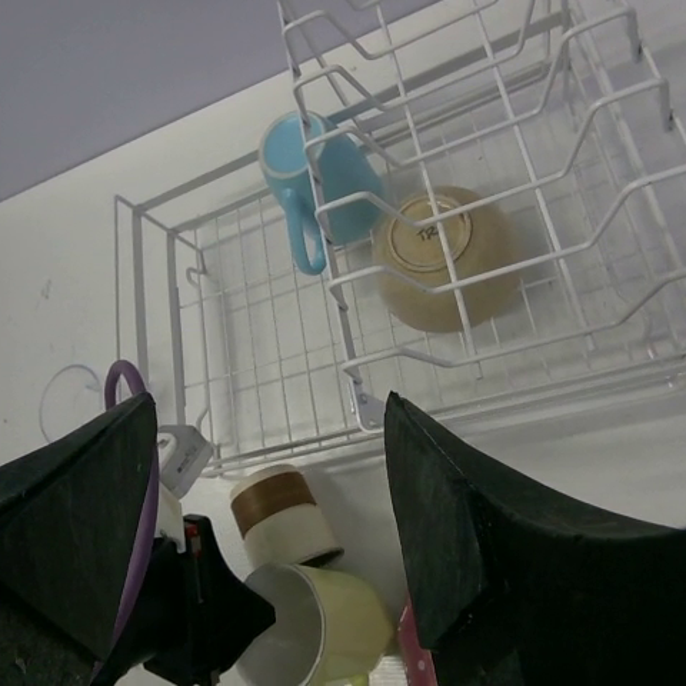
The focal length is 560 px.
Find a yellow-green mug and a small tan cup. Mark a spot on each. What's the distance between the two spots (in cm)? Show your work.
Yellow-green mug: at (330, 632), depth ≈ 36.4 cm
Small tan cup: at (283, 528), depth ≈ 44.9 cm
Difference in the image plane ≈ 5.1 cm
Depth difference = 44.9 − 36.4 = 8.5 cm
Total distance = √(difference in the image plane² + depth difference²) = √(5.1² + 8.5²) = 9.9 cm
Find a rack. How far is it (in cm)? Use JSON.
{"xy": [540, 110], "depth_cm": 47.0}
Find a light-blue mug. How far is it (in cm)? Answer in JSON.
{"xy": [348, 172], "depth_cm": 44.1}
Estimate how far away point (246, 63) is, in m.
0.64
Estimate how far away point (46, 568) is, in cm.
8.5
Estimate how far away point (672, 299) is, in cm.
41.6
